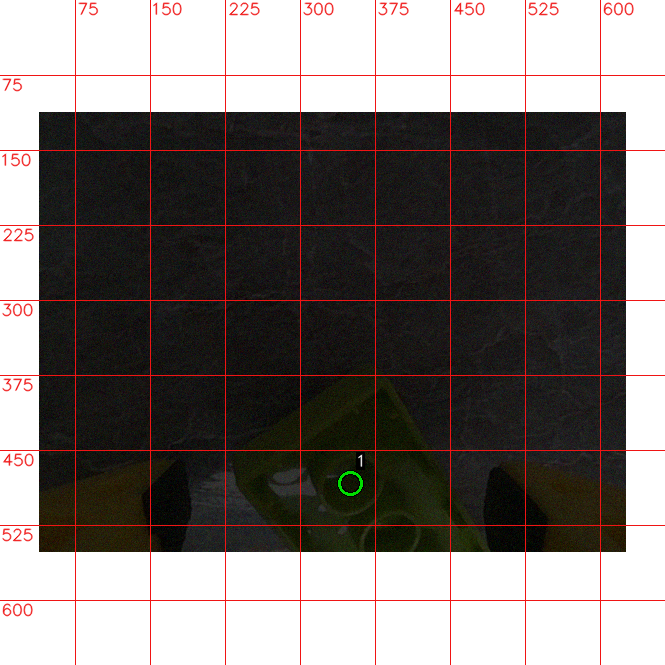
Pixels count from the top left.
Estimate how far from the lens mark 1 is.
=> roughly 9.7cm
